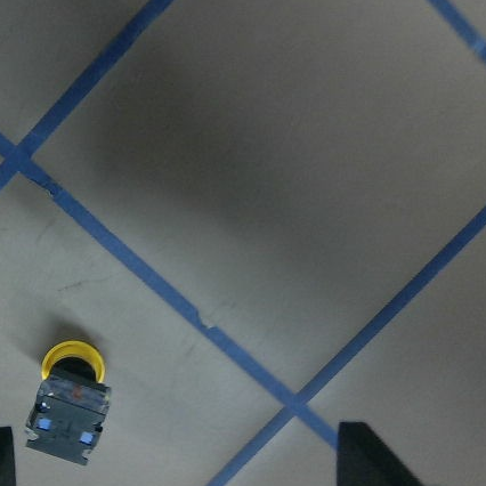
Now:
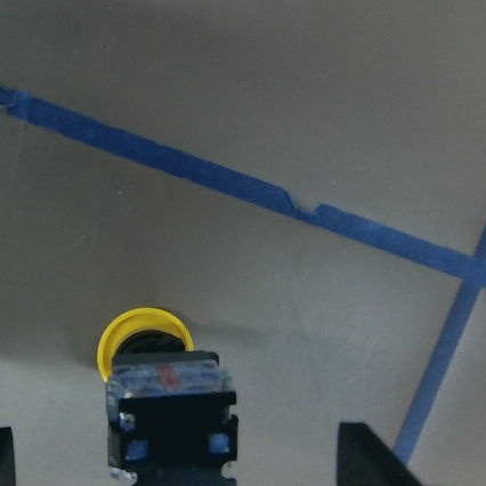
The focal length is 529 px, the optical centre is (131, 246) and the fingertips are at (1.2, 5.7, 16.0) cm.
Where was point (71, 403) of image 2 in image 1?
[16, 380]
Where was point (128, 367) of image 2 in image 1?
[57, 378]
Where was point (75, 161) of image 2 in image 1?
[79, 242]
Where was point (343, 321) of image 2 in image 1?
[201, 400]
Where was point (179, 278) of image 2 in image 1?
[112, 334]
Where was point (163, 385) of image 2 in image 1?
[71, 396]
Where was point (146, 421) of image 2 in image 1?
[54, 411]
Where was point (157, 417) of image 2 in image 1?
[61, 411]
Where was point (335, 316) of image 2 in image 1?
[197, 396]
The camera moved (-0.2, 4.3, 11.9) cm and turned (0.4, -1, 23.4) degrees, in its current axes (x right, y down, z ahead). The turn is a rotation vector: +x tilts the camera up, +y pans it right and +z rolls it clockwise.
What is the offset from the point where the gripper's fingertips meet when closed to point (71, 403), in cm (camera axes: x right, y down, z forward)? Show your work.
Match in image 1: (16, 380)
Lens distortion: small, but the parallax is too slight for a reliable depth
Depth by eye ≈ 21.7 cm
Right of the camera = (x - centre x) * depth / focal length = (71 - 131) * 21.7 / 529 = -2.5 cm
Down from the camera = (y - centre y) * depth / focal length = (403 - 246) * 21.7 / 529 = 6.4 cm
Offset = (right, down, depth) - fingertips = (-2.5, 6.4, 21.7) - (1.2, 5.7, 16.0) = (-3.7, 0.7, 5.7) cm
If I closed now, would that point be between the fingertips? no
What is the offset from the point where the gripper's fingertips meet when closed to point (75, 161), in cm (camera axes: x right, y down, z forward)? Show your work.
Match in image 1: (79, 242)
Lens distortion: small
Without the rotation = (79, 242) rotated by (-0.4, 1, -23.4) degrees = (91, 265)
Parallax in y = 265 - 161 = 104 px
Pixels from centre = 265 - 246 = 19 px
Depth = (focal length * move down - pixels from centre * move ahead) / parallax = (529 * 4.3 - 19 * 11.9) / 104 = (2274.7 - 226.1) / 104 = 2048.6 / 104 = 19.7 cm
Right of the camera = (x - centre x) * depth / focal length = (75 - 131) * 19.7 / 529 = -2.1 cm
Down from the camera = (y - centre y) * depth / focal length = (161 - 246) * 19.7 / 529 = -3.2 cm
Offset = (right, down, depth) - fingertips = (-2.1, -3.2, 19.7) - (1.2, 5.7, 16.0) = (-3.3, -8.9, 3.7) cm
If I closed now, would that point be between the fingertips? no
